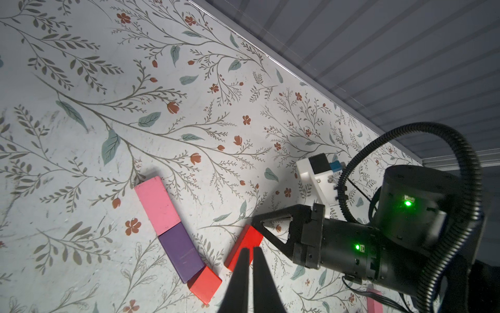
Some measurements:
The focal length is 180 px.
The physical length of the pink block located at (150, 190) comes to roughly 5.9 centimetres.
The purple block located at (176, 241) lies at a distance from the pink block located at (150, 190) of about 6.4 centimetres.
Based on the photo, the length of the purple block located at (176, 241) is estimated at 5.9 centimetres.
